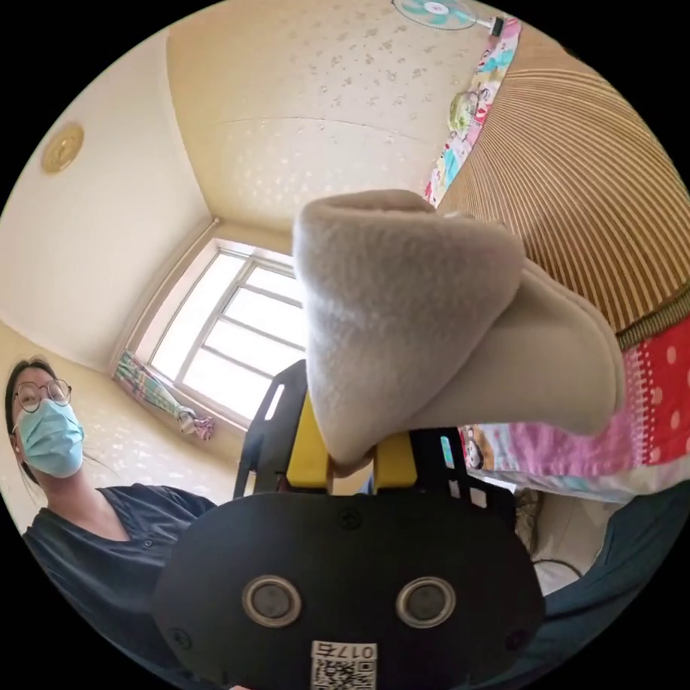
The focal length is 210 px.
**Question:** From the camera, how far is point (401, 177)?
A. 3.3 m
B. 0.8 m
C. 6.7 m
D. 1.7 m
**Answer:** D. 1.7 m

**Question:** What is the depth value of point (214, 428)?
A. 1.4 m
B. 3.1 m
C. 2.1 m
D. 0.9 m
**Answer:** C. 2.1 m

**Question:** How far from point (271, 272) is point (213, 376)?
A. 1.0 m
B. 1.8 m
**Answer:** B. 1.8 m

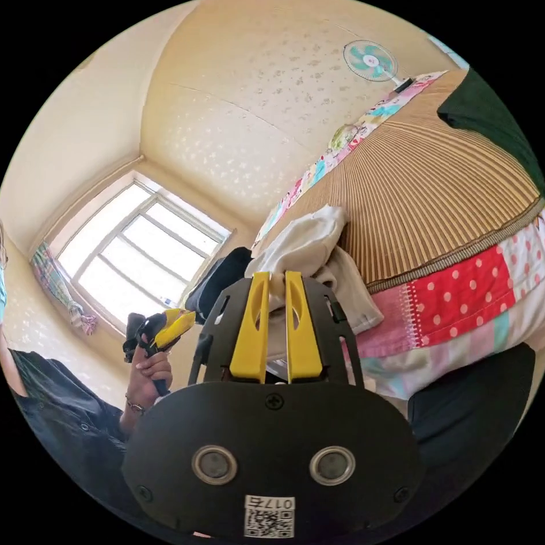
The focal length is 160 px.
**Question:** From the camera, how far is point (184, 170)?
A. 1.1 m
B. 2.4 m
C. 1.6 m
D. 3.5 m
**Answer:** B. 2.4 m

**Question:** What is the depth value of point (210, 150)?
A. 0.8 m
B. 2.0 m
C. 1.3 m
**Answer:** B. 2.0 m

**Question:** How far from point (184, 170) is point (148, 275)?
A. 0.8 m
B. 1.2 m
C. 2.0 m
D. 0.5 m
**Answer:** C. 2.0 m

